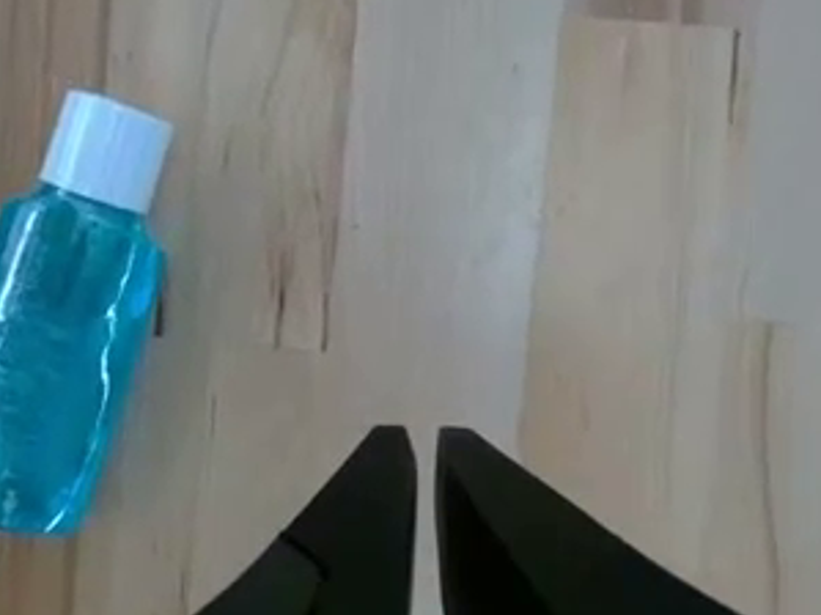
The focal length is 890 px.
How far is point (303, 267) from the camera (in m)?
0.197
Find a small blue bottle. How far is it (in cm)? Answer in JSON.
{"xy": [59, 308], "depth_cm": 17.9}
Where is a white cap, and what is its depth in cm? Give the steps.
Location: (108, 141)
Endpoints: (53, 133), (160, 168)
Size in pixels = √((160 − 53)² + (168 − 133)²) = 113 px
Actual size ≈ 2.2 cm
Distance = focal length × actual size ÷ size in pixels = 890 × 2.2 ÷ 113 = 17.3 cm
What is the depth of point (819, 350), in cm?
19.7
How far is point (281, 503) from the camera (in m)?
0.200
